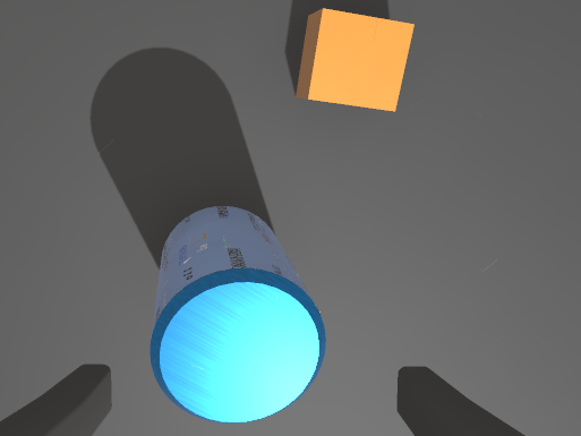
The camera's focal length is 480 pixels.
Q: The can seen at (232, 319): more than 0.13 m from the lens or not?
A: yes
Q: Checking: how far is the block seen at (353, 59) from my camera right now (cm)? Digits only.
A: 25.2
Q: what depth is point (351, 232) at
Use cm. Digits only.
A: 31.0
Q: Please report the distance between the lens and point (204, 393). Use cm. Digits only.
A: 19.5
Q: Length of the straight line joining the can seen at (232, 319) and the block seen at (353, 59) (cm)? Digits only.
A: 14.6
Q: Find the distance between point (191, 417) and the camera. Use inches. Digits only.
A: 12.7
